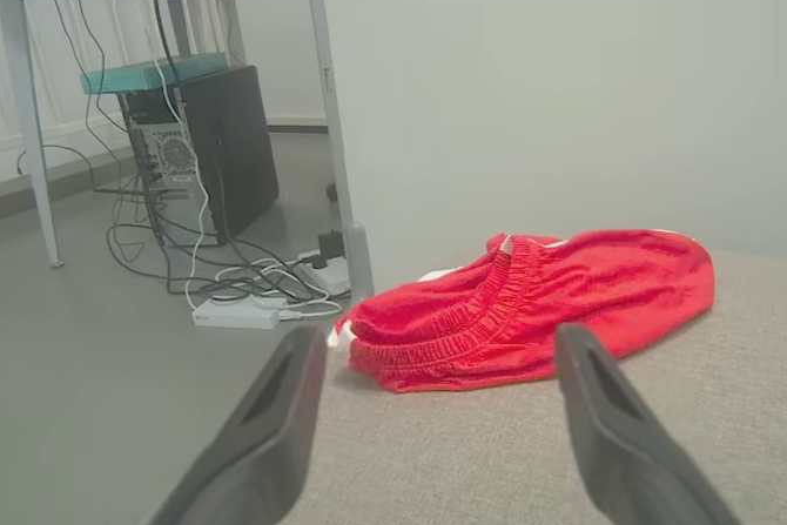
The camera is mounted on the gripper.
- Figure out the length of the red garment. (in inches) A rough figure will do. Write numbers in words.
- eleven inches
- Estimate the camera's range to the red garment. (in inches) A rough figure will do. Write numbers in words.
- fifteen inches
